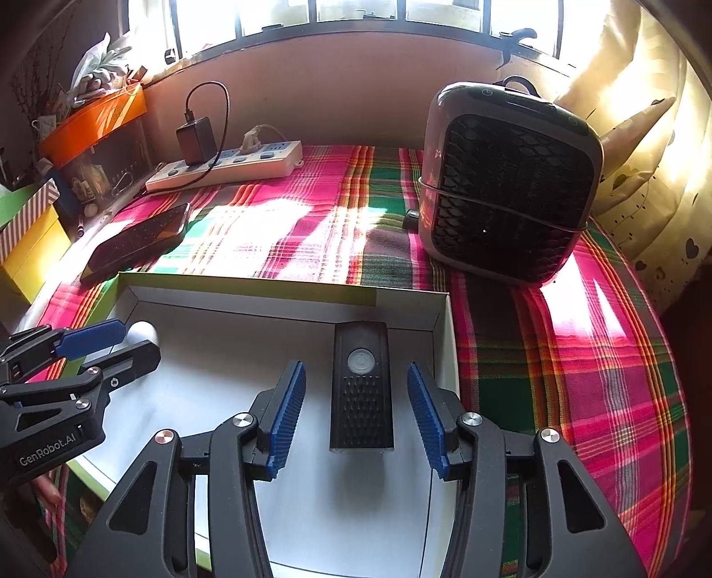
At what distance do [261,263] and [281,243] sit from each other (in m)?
0.026

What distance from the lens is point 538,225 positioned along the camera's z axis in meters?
0.135

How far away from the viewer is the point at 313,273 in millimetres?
198

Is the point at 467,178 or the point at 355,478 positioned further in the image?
the point at 467,178

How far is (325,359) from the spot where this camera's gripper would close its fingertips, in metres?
0.028

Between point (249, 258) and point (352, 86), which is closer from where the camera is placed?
point (249, 258)

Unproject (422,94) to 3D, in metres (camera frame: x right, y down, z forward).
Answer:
(0.109, -0.326, 0.340)

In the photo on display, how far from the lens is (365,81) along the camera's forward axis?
13.30 inches

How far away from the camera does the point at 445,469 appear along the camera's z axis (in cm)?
6.4

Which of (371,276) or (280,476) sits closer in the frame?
(280,476)

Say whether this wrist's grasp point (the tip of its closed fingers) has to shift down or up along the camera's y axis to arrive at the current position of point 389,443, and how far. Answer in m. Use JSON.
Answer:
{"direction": "down", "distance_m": 0.024}

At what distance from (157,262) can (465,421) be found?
0.915 feet

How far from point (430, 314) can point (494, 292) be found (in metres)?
0.071

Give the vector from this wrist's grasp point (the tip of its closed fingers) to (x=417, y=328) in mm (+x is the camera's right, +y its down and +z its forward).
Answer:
(36, -18, 30)

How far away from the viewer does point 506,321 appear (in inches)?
6.53

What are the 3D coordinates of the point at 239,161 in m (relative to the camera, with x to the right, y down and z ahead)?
(-0.148, -0.178, 0.302)

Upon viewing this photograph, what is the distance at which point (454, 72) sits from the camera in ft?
0.982

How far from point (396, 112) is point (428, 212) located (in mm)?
319

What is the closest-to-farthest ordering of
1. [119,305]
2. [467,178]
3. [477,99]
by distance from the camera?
[477,99], [467,178], [119,305]

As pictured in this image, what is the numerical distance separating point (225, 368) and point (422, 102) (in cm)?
45.1

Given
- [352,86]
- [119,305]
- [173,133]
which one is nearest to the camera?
[119,305]

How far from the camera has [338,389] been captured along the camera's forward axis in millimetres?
119

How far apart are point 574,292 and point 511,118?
0.160 m

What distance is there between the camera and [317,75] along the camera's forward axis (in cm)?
33.6

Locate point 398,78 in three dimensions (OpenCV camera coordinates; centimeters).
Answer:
(7.1, -34.8, 32.7)

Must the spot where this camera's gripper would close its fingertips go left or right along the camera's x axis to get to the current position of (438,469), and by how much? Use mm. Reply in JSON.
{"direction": "right", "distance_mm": 24}

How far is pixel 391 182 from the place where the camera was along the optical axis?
0.294 m
